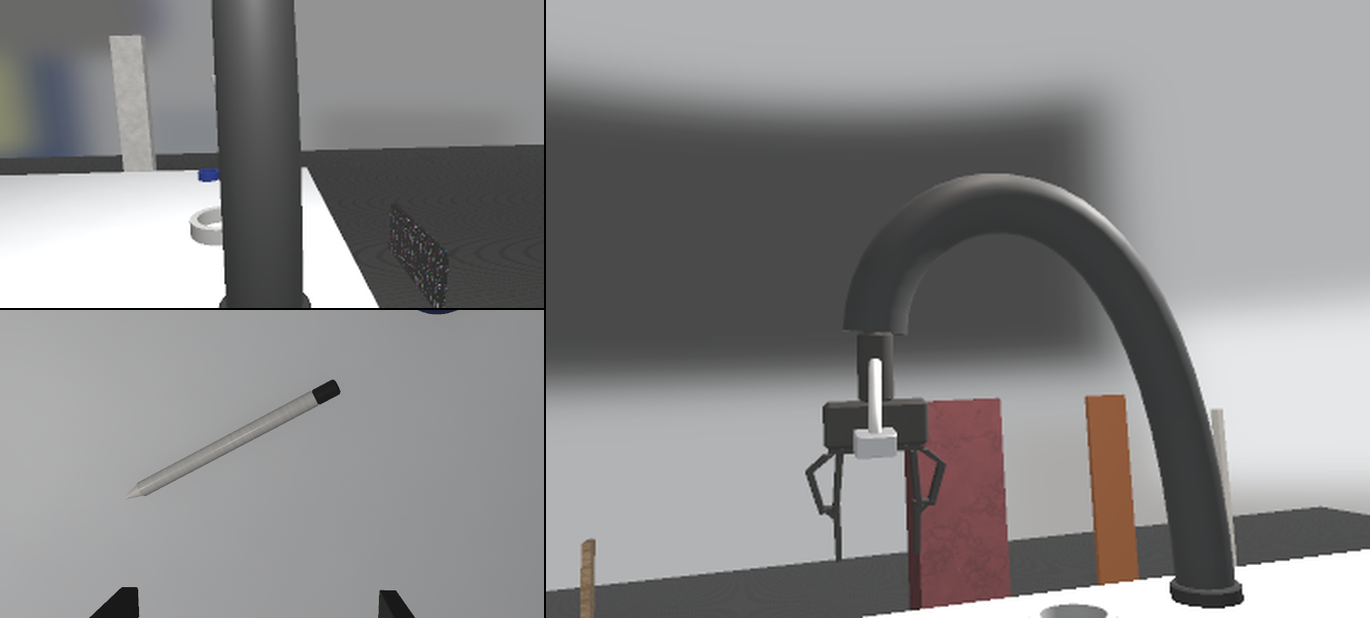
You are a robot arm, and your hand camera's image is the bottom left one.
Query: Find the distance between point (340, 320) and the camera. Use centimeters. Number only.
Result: 20.0
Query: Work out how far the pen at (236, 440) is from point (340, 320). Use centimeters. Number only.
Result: 8.3
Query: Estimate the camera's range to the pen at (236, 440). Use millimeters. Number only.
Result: 208
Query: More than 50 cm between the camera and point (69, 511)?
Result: no
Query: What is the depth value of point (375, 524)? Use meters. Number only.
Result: 0.226
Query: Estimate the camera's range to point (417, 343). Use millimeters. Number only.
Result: 201
